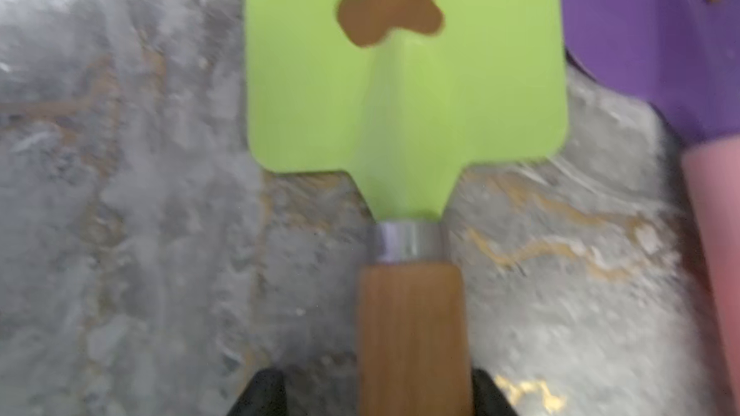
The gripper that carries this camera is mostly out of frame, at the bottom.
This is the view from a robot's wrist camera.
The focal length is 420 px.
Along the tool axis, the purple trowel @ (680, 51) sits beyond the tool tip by 0.039 metres.
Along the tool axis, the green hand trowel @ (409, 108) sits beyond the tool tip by 0.025 metres.
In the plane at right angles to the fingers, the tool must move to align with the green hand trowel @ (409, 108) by 0.007 metres right and 0.056 metres up.
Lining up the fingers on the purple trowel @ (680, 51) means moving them 0.073 metres right and 0.064 metres up.
